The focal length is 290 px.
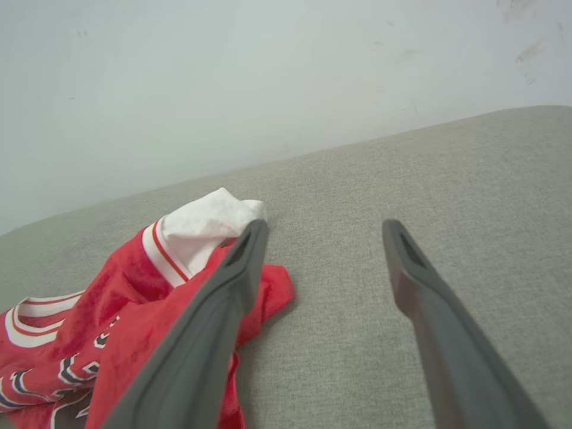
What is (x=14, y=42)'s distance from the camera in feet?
1.825

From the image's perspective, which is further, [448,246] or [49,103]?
[49,103]

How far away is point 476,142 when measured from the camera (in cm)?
32.5

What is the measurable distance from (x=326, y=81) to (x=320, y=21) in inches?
3.81

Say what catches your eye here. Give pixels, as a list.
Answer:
- garment (120,322)

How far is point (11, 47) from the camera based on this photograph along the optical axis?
0.562 metres

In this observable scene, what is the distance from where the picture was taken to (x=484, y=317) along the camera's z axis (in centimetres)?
17.6

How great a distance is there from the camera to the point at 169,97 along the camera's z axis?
585 mm

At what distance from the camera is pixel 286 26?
0.484m

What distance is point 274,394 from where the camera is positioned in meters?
0.189

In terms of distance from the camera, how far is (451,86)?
0.503 meters

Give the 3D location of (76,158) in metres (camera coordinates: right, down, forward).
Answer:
(-0.469, -0.127, 0.700)

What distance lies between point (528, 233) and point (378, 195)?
137 mm

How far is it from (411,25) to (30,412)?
0.650 m

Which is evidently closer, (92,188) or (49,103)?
(49,103)

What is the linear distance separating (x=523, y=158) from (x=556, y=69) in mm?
363

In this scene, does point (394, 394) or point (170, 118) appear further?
point (170, 118)

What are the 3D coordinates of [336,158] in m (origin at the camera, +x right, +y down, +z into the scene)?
(0.071, -0.078, 0.401)
